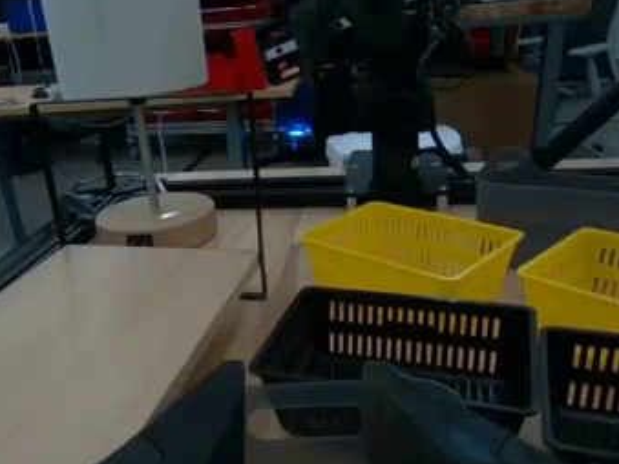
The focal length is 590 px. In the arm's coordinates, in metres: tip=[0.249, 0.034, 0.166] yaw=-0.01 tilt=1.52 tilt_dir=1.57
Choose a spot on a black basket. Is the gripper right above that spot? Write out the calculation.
Black basket: at (461, 342)
Where the gripper would land: below the picture
Offset right in the picture ≈ 0.114 m
Offset up in the picture ≈ 0.265 m
Picture right, in the arm's axes = (cos(yaw), sin(yaw)) = (cos(-0.01), sin(-0.01)) = (1.000, -0.010)
Picture up, in the arm's axes = (-sin(yaw), cos(yaw)) = (0.010, 1.000)
Move = offset right · picture right + offset up · picture up = 0.114 · (1.000, -0.010) + 0.265 · (0.010, 1.000) = (0.117, 0.264) m
Target = tip + move = (0.249, 0.034) + (0.117, 0.264) = (0.366, 0.298) m
Distance to move = √(0.117² + 0.264²) = 0.289 m
Lined up (within 0.02 m)? 0.289 ≥ 0.02, so no
